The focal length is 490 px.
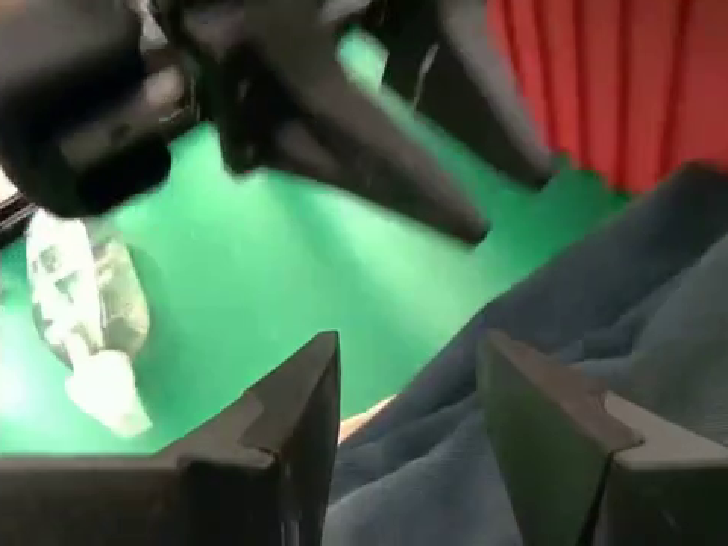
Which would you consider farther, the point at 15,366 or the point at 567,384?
the point at 15,366

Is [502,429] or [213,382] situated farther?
[213,382]

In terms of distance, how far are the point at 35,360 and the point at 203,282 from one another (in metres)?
0.181

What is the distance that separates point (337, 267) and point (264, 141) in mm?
275

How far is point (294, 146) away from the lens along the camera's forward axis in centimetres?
14.2

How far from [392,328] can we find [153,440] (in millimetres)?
200

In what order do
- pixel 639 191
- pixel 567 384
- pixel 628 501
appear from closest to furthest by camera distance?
pixel 628 501 → pixel 567 384 → pixel 639 191

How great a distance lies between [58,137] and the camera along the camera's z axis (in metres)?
0.125

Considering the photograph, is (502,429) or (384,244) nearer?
(502,429)

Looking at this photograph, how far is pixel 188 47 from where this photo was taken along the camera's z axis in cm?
13.0

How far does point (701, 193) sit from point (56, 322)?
18.20 inches

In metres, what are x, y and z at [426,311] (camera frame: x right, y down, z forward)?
(0.046, 0.029, 0.364)

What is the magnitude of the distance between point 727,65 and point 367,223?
0.895 feet

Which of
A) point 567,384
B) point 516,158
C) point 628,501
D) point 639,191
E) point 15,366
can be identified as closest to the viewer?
point 628,501

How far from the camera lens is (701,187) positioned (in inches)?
10.44

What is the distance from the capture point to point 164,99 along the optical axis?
0.447 ft

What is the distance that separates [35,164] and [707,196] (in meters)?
0.302

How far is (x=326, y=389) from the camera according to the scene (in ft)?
0.239

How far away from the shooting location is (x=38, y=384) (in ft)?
1.475

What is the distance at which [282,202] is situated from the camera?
496mm

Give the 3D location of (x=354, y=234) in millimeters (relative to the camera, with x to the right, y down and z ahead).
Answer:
(-9, -34, 436)

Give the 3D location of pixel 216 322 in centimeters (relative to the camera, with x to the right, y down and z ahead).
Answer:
(-12.8, 4.3, 42.8)

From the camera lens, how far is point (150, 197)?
58.0 centimetres
